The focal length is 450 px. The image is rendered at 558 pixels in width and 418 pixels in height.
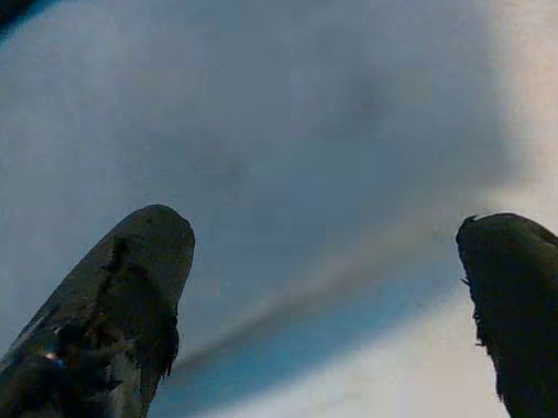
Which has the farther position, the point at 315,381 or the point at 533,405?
the point at 315,381

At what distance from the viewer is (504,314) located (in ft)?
0.27

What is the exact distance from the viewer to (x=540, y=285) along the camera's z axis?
0.07m

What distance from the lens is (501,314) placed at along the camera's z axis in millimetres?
83

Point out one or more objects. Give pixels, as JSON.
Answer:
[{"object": "pillow", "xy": [270, 103]}]

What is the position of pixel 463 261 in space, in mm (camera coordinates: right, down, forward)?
(42, 12, 100)

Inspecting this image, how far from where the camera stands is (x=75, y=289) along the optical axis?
2.66 inches

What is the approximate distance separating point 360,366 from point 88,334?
249 millimetres

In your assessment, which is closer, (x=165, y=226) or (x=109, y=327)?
(x=109, y=327)

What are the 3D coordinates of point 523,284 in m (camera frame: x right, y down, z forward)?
(0.042, 0.013, 0.077)

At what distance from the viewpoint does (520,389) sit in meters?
0.08

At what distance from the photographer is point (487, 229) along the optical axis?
0.09 m

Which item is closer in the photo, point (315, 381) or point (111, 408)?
point (111, 408)

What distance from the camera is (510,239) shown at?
0.09m

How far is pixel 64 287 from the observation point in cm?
7.0
